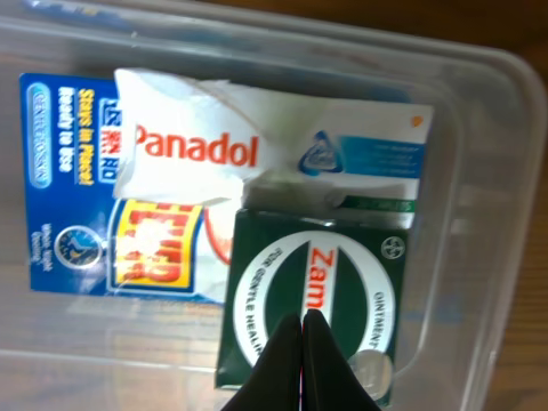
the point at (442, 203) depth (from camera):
20.2 centimetres
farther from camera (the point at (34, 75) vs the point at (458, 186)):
The point at (458, 186)
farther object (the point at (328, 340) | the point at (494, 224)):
The point at (494, 224)
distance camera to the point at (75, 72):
19.5 centimetres
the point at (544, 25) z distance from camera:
18.3 centimetres
